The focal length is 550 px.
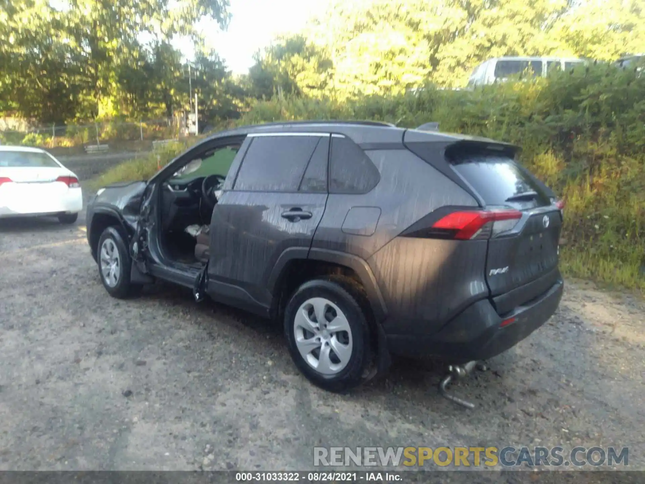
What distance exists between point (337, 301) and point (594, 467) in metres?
1.74

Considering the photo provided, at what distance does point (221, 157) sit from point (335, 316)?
248cm

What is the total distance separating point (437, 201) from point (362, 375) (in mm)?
1221

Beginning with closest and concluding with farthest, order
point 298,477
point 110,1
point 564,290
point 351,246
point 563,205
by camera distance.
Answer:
point 298,477, point 351,246, point 563,205, point 564,290, point 110,1

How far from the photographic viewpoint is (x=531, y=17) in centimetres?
2405

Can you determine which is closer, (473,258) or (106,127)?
(473,258)

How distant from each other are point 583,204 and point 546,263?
3.79m

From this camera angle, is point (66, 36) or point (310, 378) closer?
point (310, 378)

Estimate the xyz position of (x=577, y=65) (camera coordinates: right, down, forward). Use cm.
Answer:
(392, -271, 850)

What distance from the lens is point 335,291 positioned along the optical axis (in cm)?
359

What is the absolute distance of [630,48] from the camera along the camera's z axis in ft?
63.9

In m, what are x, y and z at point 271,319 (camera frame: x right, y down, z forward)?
(-0.41, 0.62, 4.43)

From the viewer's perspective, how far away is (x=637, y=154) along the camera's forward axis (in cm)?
716

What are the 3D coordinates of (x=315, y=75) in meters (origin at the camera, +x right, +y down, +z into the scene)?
(-0.33, -7.74, 25.66)

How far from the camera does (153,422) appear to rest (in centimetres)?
339

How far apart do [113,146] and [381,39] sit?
492 inches

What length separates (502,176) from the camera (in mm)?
3617

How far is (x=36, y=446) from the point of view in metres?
3.13

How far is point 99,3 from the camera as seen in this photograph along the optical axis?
2123cm

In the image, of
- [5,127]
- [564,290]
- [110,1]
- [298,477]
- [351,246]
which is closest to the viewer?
[298,477]

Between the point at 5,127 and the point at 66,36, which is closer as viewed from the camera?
the point at 66,36

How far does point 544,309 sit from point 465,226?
1.01m

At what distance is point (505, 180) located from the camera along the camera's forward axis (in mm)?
3596
